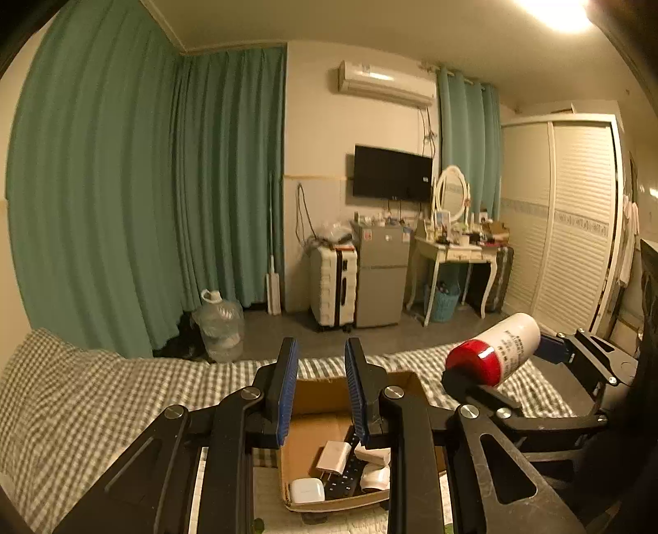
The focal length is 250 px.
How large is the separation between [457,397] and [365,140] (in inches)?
85.92

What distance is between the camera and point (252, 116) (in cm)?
172.5

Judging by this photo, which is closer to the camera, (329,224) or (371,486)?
(371,486)

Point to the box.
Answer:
(312, 394)

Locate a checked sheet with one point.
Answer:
(82, 394)

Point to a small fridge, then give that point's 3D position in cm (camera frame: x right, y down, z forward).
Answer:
(380, 279), at (45.7, -2.0, 187.2)

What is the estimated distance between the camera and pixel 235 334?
159.2 cm

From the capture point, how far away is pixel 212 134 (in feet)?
5.635

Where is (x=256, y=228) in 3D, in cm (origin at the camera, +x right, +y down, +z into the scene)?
(-52.4, -45.1, 205.5)

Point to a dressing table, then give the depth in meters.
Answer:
[456, 250], 1.802 meters

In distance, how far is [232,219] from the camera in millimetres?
1989

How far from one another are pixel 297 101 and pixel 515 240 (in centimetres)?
243.9

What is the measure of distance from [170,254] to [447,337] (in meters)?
2.308

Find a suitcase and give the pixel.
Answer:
(333,284)

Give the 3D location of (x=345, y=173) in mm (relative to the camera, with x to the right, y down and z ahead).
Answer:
(214, -899, 1955)

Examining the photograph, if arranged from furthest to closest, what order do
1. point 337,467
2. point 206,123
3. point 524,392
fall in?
point 206,123 > point 524,392 > point 337,467

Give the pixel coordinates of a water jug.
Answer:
[218, 324]

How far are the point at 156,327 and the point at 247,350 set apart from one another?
68.0cm

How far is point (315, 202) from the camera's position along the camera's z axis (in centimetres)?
200.8

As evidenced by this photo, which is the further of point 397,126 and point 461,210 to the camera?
point 461,210

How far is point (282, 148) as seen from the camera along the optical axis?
183.2cm

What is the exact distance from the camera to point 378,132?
185.5 centimetres

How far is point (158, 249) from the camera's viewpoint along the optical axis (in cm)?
154.2
